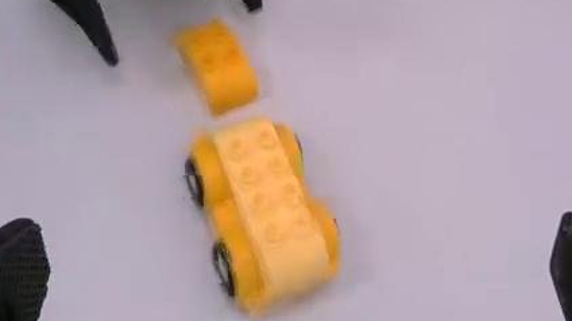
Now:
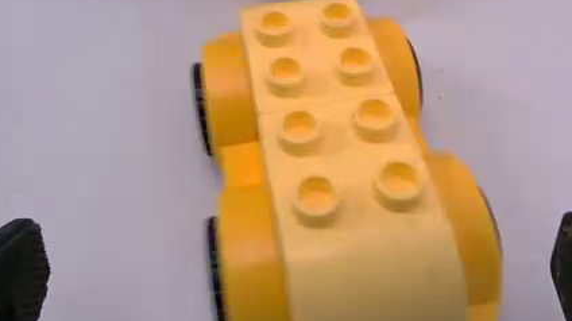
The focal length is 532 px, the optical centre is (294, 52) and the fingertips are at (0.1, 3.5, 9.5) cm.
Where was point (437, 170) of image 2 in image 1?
[316, 213]
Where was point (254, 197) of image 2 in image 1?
[237, 230]
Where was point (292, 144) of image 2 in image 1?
[258, 210]
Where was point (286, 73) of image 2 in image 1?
[248, 175]
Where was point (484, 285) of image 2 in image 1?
[335, 255]
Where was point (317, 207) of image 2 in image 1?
[274, 237]
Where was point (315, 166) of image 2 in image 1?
[269, 219]
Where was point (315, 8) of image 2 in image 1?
[254, 134]
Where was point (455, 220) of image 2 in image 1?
[324, 236]
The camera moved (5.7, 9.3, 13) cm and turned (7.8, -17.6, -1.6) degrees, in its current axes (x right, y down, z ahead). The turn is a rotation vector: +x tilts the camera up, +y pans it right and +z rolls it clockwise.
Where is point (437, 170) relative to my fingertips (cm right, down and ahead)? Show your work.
Match in image 1: (316, 213)
Lens distortion: small
With the camera's turn undone = (316, 213) rotated by (-7.8, 17.6, 1.6) degrees = (487, 313)
Shift in y = 313 - 170 = 143 px
Pixels from centre = 313 - 52 = 261 px
Depth = (focal length * move down - pixels from centre * move ahead) / shift = (532 * 9.3 - 261 * 13) / 143 = (4947.6 - 3393) / 143 = 1554.6 / 143 = 10.9 cm
Right of the camera = (x - centre x) * depth / focal length = (437 - 294) * 10.9 / 532 = 2.9 cm
Down from the camera = (y - centre y) * depth / focal length = (170 - 52) * 10.9 / 532 = 2.4 cm
Offset = (right, down, depth) - fingertips = (2.9, 2.4, 10.9) - (0.1, 3.5, 9.5) = (2.8, -1.1, 1.4) cm
Between the fingers? no
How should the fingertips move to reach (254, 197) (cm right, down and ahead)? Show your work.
Match in image 1: (237, 230)
Lens distortion: small
With the camera's turn undone = (237, 230) rotated by (-7.8, 17.6, 1.6) degrees = (397, 319)
Shift in x = 397 - 254 = 143 px
Pixels from centre = 397 - 294 = 103 px
Depth = (focal length * move right - pixels from centre * move ahead) / shift = (532 * 5.7 - 103 * 13) / 143 = (3032.4 - 1339) / 143 = 1693.4 / 143 = 11.8 cm
Right of the camera = (x - centre x) * depth / focal length = (254 - 294) * 11.8 / 532 = -0.9 cm
Down from the camera = (y - centre y) * depth / focal length = (197 - 52) * 11.8 / 532 = 3.2 cm
Offset = (right, down, depth) - fingertips = (-0.9, 3.2, 11.8) - (0.1, 3.5, 9.5) = (-1.0, -0.3, 2.3) cm
Between the fingers? no
